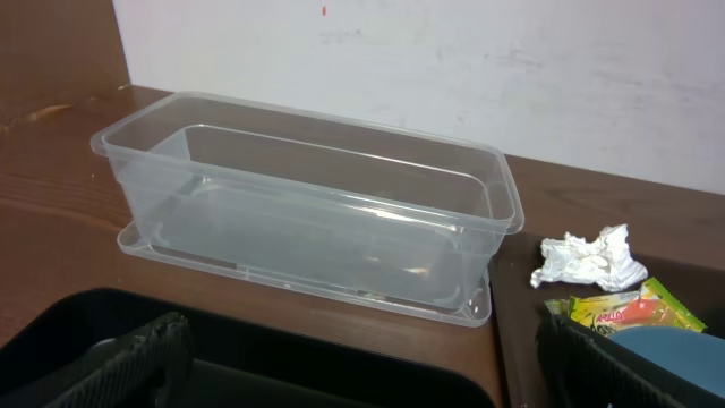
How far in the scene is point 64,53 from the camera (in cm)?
54.4

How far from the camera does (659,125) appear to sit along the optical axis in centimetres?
53.2

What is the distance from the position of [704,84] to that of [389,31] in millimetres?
437

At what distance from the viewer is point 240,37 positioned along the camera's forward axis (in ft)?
1.919

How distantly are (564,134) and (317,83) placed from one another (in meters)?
0.398

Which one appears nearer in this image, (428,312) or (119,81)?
(428,312)

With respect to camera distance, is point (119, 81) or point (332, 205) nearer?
point (332, 205)

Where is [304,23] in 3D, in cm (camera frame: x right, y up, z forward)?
(-9.3, 27.5, 55.4)

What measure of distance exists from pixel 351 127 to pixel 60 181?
1.063 feet

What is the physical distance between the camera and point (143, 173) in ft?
0.888

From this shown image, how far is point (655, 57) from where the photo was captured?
49.0 centimetres

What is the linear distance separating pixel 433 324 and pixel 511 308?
0.237 ft

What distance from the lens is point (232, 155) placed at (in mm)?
400

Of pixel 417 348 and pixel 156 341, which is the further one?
pixel 417 348

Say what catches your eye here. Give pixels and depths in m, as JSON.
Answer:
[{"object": "tub", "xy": [317, 215], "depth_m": 0.263}]

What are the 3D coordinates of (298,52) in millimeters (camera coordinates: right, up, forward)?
(-106, 240, 579)

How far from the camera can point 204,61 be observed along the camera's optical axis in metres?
0.618

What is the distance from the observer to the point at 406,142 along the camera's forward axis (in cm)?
35.9
